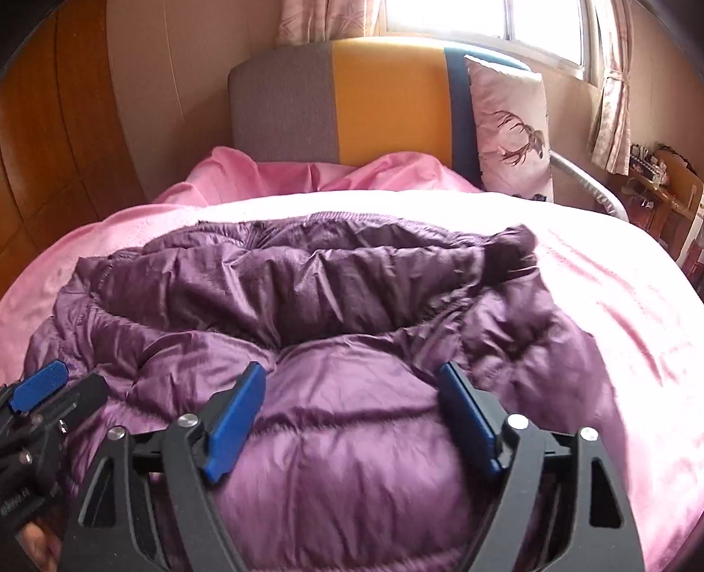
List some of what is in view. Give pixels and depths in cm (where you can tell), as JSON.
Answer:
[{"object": "headboard", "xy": [333, 95], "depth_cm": 68.6}, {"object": "pink bedspread", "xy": [619, 283]}, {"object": "puffy purple jacket", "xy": [342, 319]}]

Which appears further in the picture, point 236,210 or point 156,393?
point 236,210

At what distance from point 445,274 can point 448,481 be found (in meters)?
0.11

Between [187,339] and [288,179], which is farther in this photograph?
[288,179]

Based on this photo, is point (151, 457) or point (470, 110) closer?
point (151, 457)

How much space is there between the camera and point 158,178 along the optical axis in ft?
3.27

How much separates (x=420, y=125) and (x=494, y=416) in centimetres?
88.2

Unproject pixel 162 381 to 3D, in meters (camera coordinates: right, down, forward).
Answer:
(-0.088, 0.043, 0.098)

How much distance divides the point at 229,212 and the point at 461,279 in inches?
12.41

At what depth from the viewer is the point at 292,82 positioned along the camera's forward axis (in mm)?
652

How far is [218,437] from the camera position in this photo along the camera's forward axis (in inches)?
2.51

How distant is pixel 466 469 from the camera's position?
6.7 centimetres

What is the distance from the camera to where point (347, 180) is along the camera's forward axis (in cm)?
73.2

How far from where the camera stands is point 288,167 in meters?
0.79

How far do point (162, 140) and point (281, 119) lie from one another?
0.69 metres

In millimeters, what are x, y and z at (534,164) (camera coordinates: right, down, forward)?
(588, -399, 671)

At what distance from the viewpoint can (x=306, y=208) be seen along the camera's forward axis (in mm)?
317

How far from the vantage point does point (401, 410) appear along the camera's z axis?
96 millimetres
